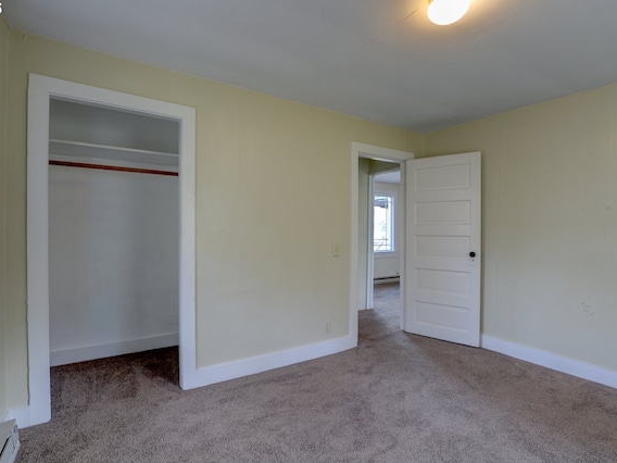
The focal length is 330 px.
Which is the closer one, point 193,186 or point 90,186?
point 193,186

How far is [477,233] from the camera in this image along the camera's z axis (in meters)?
3.51

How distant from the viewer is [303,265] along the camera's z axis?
3.16 m

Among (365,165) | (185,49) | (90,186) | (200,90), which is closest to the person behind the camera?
(185,49)

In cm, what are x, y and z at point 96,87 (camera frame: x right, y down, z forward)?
(-144, -98, 218)

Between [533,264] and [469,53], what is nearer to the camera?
[469,53]

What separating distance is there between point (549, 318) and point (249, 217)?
2898 mm

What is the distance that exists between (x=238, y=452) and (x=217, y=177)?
1.91 m

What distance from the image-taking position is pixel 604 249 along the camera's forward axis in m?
2.76

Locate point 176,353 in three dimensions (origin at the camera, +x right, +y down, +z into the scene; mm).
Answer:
(-1337, 1235, 3269)

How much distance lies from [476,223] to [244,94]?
2.66m

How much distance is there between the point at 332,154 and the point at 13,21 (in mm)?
2496

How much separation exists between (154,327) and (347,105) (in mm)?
2998

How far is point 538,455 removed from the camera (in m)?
1.85

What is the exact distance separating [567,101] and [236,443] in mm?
3760

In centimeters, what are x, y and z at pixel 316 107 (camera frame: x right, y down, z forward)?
(8, -122, 321)

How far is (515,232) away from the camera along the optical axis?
3324 millimetres

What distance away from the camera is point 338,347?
3.37 metres

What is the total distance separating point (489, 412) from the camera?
227 cm

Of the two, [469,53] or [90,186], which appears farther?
[90,186]

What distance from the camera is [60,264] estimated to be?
2.95 m

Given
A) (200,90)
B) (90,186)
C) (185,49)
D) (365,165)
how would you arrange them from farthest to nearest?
(365,165)
(90,186)
(200,90)
(185,49)

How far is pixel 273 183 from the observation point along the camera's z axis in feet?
9.75
